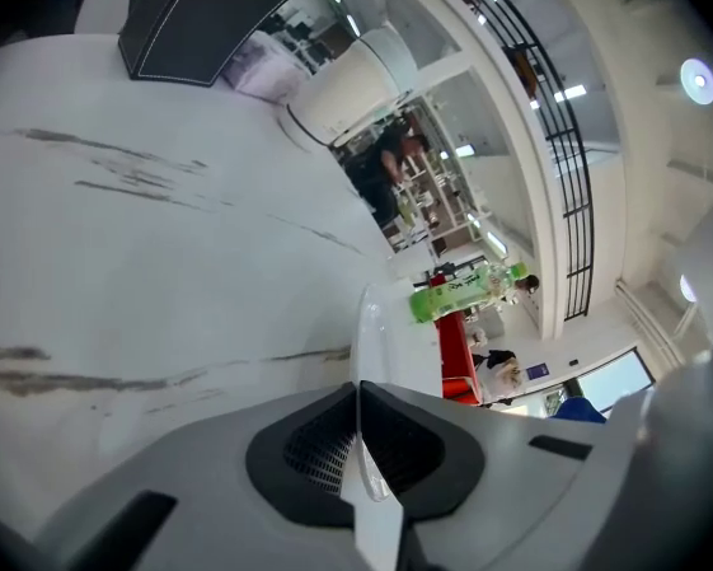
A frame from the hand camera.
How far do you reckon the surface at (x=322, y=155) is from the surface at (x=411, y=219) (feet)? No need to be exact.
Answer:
13
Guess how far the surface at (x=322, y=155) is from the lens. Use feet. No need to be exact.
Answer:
1
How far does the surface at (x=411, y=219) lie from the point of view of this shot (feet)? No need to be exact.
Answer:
13
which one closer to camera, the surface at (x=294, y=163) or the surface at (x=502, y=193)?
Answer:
surface at (x=294, y=163)
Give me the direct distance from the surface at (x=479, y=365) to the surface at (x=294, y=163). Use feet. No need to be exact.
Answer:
16
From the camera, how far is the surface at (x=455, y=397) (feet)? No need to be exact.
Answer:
5
